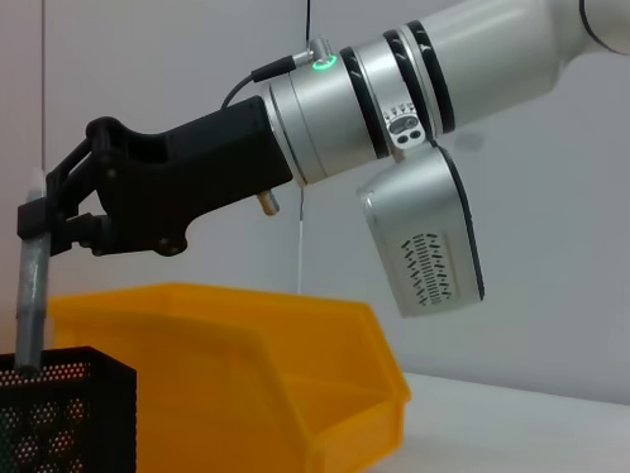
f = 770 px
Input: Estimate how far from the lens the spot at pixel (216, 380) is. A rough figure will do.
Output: Depth: 44 centimetres.
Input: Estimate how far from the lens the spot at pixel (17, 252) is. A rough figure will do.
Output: Depth: 54 centimetres.
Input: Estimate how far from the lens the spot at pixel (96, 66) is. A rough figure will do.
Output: Depth: 61 centimetres.
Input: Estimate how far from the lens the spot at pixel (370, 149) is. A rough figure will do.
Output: Depth: 37 centimetres.
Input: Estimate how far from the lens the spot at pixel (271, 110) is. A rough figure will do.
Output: Depth: 36 centimetres.
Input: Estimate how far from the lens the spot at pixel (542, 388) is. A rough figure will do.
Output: Depth: 80 centimetres.
